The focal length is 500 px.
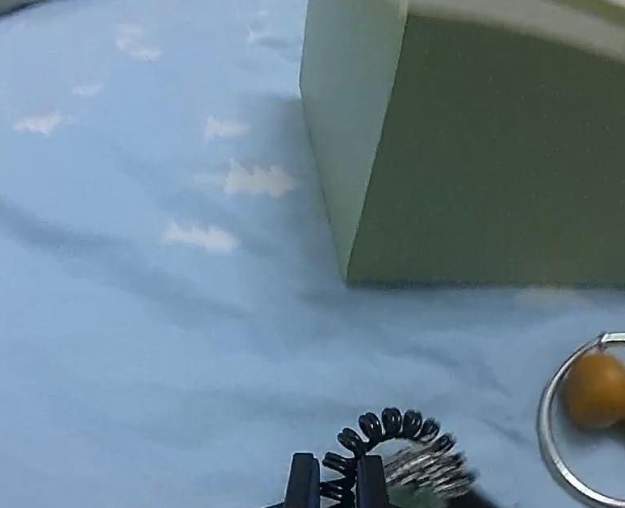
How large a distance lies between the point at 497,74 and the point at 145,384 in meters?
0.147

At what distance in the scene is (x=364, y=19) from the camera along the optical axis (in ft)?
0.512

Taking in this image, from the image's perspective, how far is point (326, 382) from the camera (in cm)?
16.1

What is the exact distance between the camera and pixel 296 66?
1.162 feet

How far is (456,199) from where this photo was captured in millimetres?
167

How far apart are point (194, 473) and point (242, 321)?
2.37 inches

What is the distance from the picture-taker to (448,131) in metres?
0.148

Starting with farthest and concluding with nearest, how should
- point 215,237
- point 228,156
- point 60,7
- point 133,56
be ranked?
point 60,7
point 133,56
point 228,156
point 215,237

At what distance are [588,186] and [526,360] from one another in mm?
71

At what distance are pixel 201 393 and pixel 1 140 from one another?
23.4 cm

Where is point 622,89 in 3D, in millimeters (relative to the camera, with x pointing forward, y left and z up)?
(141, -104, 61)

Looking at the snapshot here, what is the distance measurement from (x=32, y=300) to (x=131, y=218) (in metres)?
0.059

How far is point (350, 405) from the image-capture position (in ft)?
0.510

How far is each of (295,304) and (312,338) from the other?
0.66 inches

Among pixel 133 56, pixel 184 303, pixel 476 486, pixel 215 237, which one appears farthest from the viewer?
pixel 133 56

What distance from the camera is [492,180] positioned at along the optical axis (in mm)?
163

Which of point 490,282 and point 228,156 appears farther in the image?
point 228,156

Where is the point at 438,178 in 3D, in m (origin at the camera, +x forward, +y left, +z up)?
(0.160, -0.041, 0.026)

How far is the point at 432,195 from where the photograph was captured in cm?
16.5

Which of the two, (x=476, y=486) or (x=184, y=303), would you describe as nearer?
(x=476, y=486)

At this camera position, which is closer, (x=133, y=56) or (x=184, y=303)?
(x=184, y=303)

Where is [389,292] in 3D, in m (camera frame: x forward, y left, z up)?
(0.192, -0.030, -0.015)

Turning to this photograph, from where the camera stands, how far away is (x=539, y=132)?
15.1cm
